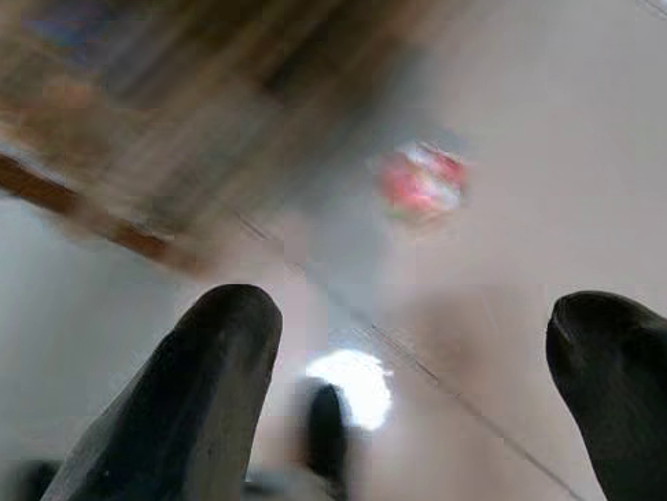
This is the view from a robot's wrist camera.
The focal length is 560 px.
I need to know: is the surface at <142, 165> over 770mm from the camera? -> no
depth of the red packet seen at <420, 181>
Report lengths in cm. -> 63.8cm
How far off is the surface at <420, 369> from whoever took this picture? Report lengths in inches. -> 25.8in
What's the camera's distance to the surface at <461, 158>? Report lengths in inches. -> 28.3in
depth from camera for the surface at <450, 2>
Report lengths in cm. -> 78.9cm
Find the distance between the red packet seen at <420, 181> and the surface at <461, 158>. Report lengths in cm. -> 11.4cm
